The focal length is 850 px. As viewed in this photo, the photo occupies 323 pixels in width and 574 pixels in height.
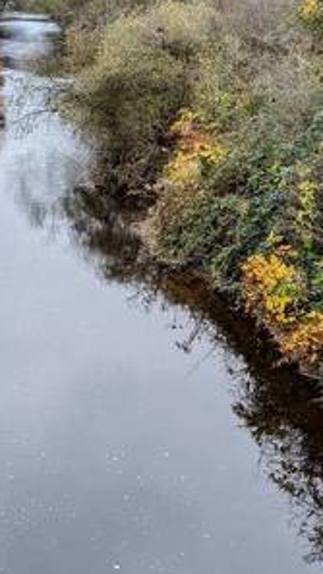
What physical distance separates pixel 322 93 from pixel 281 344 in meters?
6.54

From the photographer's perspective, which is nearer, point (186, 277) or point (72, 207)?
point (186, 277)

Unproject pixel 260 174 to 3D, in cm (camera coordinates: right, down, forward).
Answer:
(224, -255, 1954)

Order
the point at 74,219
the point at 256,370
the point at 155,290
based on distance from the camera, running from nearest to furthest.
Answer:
the point at 256,370
the point at 155,290
the point at 74,219

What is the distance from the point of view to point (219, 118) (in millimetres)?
23311

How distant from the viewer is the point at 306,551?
11.8 meters

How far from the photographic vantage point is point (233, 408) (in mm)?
15405

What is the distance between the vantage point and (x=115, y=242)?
23546mm

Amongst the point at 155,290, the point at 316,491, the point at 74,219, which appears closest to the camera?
the point at 316,491

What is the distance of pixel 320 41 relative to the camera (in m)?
23.5

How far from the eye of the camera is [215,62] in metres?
25.2

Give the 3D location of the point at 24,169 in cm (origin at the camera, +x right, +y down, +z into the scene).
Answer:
(-484, -415, 2980)

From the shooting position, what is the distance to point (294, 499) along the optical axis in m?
12.9

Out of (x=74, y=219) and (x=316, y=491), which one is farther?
(x=74, y=219)

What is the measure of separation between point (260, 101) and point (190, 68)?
4.95 m

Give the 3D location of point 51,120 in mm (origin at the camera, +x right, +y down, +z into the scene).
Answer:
(-4759, -7160, 36591)

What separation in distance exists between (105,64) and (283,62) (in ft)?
20.1

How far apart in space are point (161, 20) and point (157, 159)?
195 inches

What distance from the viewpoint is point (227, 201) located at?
65.8ft

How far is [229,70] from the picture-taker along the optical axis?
24631 mm

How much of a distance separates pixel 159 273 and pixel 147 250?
4.78ft

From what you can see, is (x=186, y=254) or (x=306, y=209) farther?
(x=186, y=254)

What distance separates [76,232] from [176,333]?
23.0 feet
